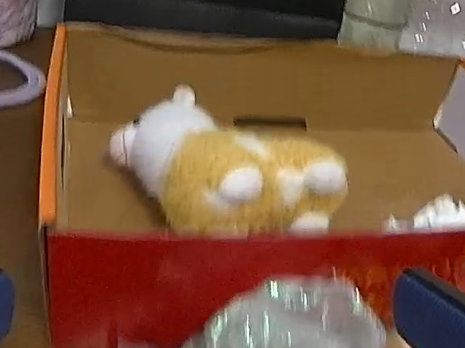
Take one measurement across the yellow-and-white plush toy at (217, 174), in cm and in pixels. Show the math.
Physical size ~ 13.7 cm
Edges: (116, 131), (329, 222)
Size in the image = sqrt((329 - 116)**2 + (222 - 131)**2) = 232 px
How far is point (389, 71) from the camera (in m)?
0.47
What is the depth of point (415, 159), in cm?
45.3
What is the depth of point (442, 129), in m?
0.49
